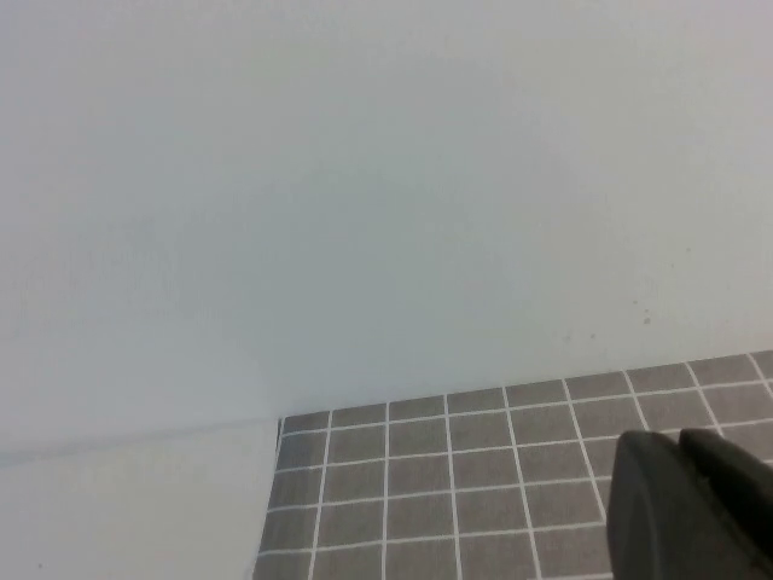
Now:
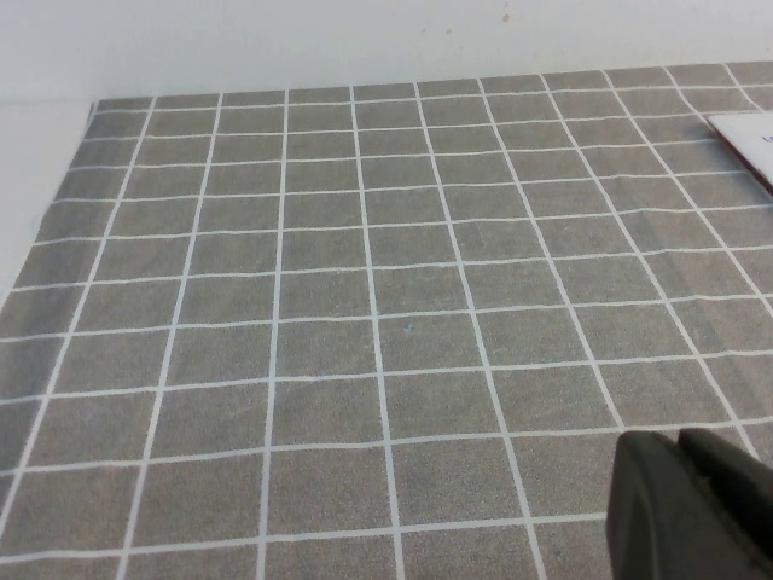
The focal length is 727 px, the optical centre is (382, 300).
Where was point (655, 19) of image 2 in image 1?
out of view
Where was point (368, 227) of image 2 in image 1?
out of view
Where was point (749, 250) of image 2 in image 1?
out of view
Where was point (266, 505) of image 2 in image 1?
out of view
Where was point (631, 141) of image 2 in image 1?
out of view
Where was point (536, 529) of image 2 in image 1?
out of view
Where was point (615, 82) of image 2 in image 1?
[765, 372]
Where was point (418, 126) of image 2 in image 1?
[573, 441]
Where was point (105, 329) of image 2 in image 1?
out of view
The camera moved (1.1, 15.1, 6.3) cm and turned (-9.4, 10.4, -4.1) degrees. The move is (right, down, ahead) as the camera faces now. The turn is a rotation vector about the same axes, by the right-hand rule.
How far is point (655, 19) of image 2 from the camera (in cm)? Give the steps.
In image 1: out of view, so can't triangulate
Depth by eye ≈ 60.3 cm
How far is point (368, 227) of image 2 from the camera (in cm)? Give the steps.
In image 1: out of view, so can't triangulate
Depth by eye ≈ 44.2 cm
